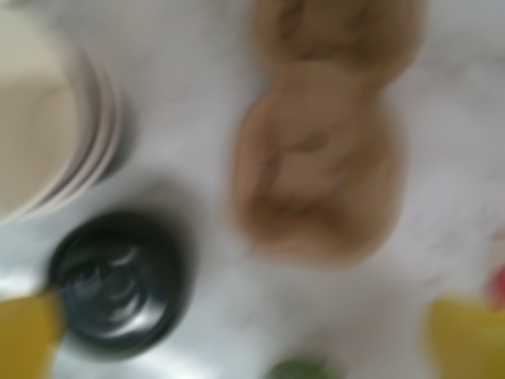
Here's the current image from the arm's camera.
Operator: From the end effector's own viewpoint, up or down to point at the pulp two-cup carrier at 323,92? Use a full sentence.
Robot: In the wrist camera image, pointing straight at the pulp two-cup carrier at 323,92 requires the gripper to move up.
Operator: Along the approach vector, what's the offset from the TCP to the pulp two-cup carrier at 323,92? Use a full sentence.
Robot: The remaining forward travel before the fingers are even with the pulp two-cup carrier at 323,92 is 16.0 cm.
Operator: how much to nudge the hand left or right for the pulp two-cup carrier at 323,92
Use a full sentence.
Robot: The TCP must translate sideways to align with the pulp two-cup carrier at 323,92, by 4.8 cm right.
